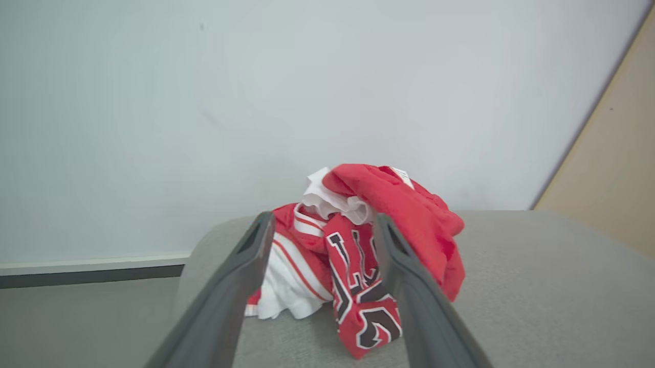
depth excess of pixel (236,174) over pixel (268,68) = 9.0 centimeters
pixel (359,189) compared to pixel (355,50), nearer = pixel (359,189)
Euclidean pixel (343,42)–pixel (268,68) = 16.8 centimeters
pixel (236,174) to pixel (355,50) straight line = 38.6 centimeters
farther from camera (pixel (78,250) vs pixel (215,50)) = pixel (78,250)
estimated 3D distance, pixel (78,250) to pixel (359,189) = 69.1 centimeters
